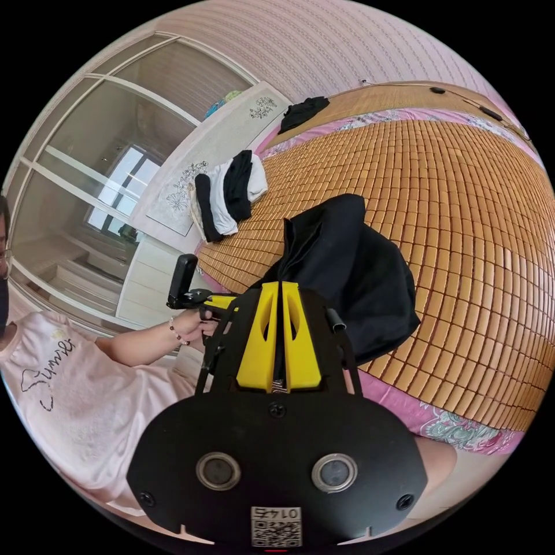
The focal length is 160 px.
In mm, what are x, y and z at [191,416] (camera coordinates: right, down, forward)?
(-29, 45, 38)

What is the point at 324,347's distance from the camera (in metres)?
0.07

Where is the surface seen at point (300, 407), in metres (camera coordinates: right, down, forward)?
(0.007, 0.041, 0.044)

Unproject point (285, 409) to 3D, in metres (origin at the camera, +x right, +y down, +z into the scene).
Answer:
(0.002, 0.041, 0.044)

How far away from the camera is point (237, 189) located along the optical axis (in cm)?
44.1

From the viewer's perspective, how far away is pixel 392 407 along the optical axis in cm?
12.7

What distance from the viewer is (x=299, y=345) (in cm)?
7.2

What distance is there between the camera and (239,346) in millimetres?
70

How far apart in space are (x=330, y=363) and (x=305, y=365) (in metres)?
0.01

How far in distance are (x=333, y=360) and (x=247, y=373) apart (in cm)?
3.7

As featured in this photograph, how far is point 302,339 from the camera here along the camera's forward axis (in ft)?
0.25

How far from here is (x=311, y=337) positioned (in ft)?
0.25

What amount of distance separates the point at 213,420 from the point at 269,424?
1.8cm

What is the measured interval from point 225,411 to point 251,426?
1.0 cm

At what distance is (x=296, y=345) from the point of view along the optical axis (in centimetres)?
7.2

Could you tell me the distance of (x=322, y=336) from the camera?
0.248 ft
